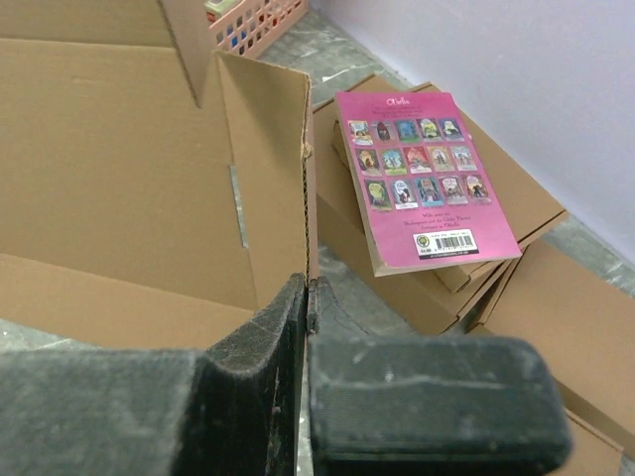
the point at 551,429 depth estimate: 2.9cm.
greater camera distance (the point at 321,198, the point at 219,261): The point at 321,198.
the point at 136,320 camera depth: 29.1cm.
